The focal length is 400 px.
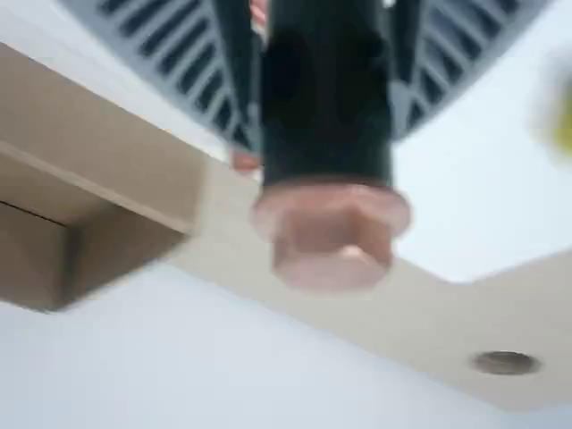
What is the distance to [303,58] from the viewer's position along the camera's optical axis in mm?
130

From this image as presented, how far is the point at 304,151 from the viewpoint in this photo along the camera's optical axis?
0.12 m

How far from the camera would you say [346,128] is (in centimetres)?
12.2

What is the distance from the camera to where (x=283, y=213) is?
12.4 centimetres

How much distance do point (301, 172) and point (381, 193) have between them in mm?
24

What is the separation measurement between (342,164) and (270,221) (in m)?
0.03

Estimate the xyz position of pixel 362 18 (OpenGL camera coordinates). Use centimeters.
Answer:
(2.2, 6.4, -13.2)

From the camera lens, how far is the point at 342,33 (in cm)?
12.9

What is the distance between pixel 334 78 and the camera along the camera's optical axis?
126 millimetres

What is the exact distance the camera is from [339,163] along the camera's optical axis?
0.12m

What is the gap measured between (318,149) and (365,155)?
14mm

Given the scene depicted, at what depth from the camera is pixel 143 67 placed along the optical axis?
0.10 m

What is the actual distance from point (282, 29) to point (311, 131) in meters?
0.04

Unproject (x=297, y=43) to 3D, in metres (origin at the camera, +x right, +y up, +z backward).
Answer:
(0.001, 0.056, -0.133)

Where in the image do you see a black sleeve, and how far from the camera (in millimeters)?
(326, 107), 124 millimeters
